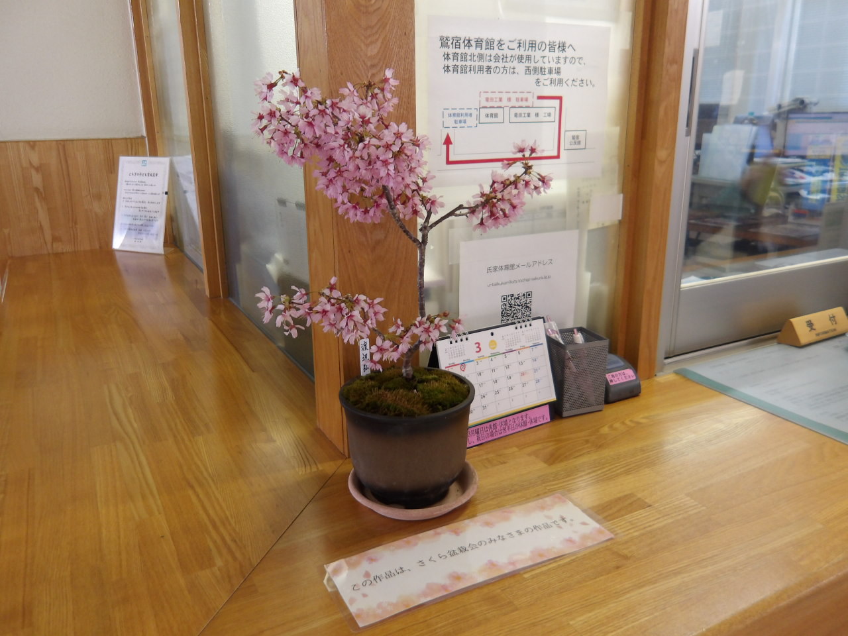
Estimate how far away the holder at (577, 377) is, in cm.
94.1
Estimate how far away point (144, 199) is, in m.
2.135
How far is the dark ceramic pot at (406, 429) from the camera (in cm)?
70.9
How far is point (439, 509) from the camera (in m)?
0.719
